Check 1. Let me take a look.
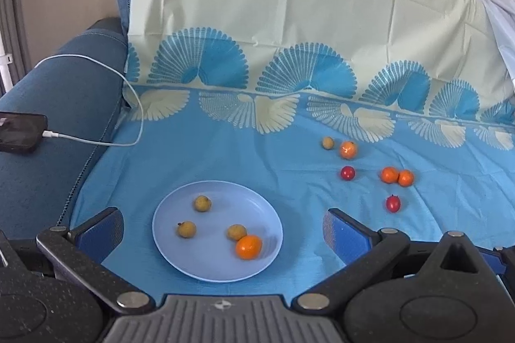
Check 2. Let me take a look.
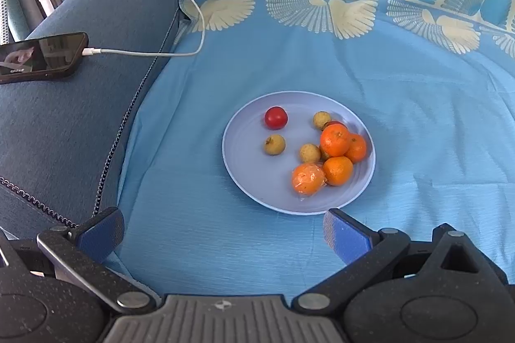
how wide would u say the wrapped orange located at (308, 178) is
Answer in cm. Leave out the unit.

4

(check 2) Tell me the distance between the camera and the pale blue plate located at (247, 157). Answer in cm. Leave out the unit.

39

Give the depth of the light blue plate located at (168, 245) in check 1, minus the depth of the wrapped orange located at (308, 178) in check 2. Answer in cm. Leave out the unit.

9

